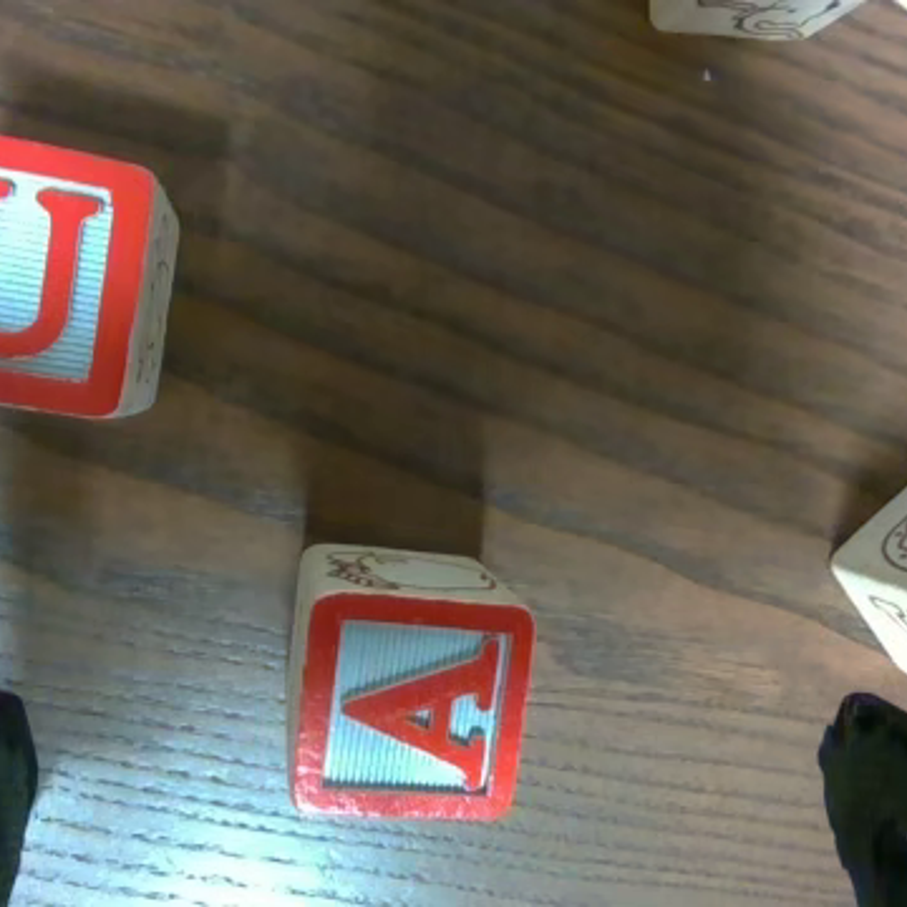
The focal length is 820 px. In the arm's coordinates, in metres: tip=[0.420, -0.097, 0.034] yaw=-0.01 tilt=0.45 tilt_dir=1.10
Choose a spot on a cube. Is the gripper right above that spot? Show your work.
Cube: at (411, 628)
Spot straight below the gripper: (397, 712)
Offset right in the image ≈ 0.002 m
Offset up in the image ≈ 0.011 m
Image right, in the arm's axes = (cos(yaw), sin(yaw)) = (cos(-0.01), sin(-0.01)) = (1.000, -0.010)
Image up, in the arm's axes = (-sin(yaw), cos(yaw)) = (0.010, 1.000)
Move = offset right × image right + offset up × image up = 0.002 × (1.000, -0.010) + 0.011 × (0.010, 1.000) = (0.002, 0.011) m
Target = tip + move = (0.420, -0.097) + (0.002, 0.011) = (0.422, -0.086) m
Length of the move = √(0.002² + 0.011²) = 0.011 m
Lined up (within 0.02 m)? 0.011 < 0.02, so yes
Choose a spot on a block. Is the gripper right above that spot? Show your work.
Block: at (21, 230)
Spot straight below the gripper: (397, 712)
Offset right in the image ≈ -0.044 m
Offset up in the image ≈ 0.059 m
Image right, in the arm's axes = (cos(yaw), sin(yaw)) = (cos(-0.01), sin(-0.01)) = (1.000, -0.010)
Image up, in the arm's axes = (-sin(yaw), cos(yaw)) = (0.010, 1.000)
Move = offset right × image right + offset up × image up = -0.044 × (1.000, -0.010) + 0.059 × (0.010, 1.000) = (-0.043, 0.059) m
Target = tip + move = (0.420, -0.097) + (-0.043, 0.059) = (0.377, -0.038) m
Length of the move = √((-0.043)² + 0.059²) = 0.073 m
Lined up (within 0.02 m)? 0.073 ≥ 0.02, so no
